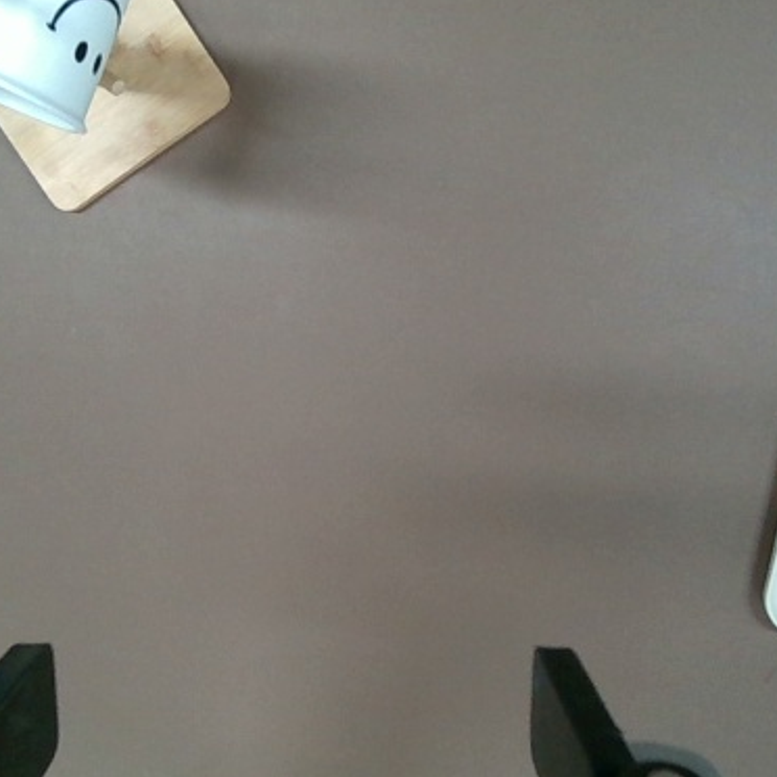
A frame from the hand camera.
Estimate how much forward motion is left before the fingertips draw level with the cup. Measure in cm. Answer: 18.4 cm.
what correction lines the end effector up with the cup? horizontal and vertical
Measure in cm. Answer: Left: 12.0 cm; up: 18.8 cm.
